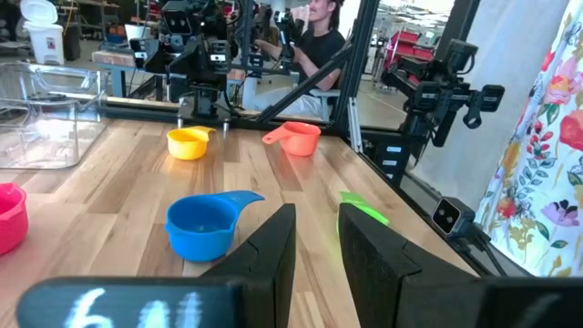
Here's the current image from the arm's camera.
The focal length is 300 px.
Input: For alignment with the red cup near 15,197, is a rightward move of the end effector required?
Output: no
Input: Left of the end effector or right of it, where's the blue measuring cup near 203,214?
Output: left
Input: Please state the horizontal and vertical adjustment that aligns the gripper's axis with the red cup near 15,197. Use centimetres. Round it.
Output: left: 30 centimetres and down: 8 centimetres
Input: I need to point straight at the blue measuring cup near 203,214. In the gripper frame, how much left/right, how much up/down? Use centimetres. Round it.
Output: left: 12 centimetres and down: 12 centimetres
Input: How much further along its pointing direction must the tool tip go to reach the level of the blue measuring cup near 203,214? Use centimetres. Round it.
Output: 22 centimetres
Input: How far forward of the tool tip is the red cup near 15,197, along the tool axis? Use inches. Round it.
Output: 7 inches
